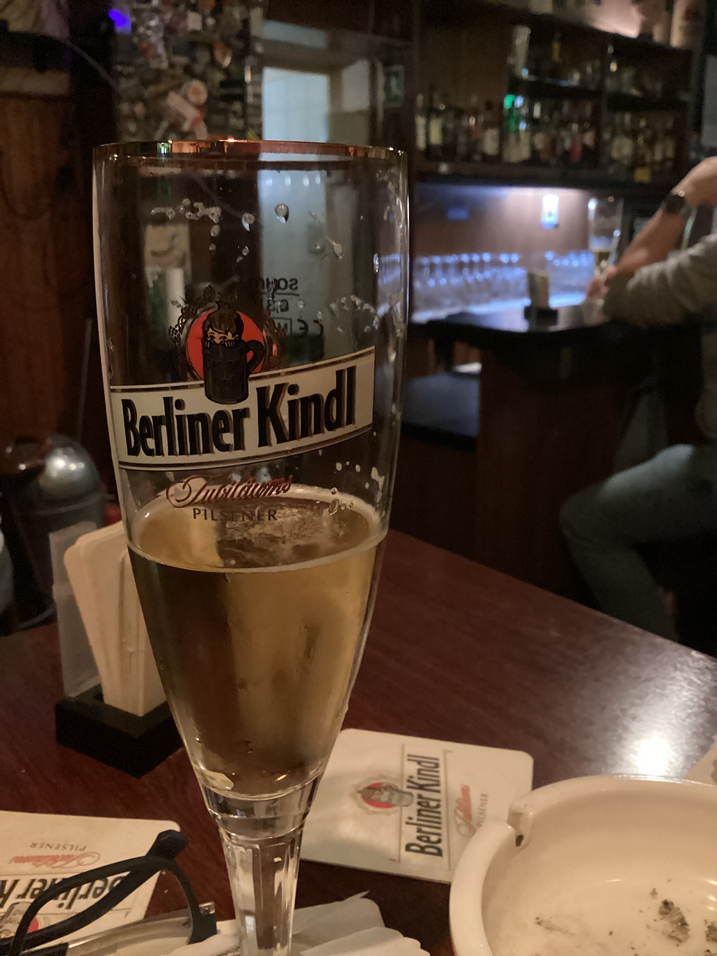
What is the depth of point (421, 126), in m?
3.876
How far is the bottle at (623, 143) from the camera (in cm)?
438.4
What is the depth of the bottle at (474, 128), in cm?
403.2
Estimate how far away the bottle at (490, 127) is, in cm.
407.5
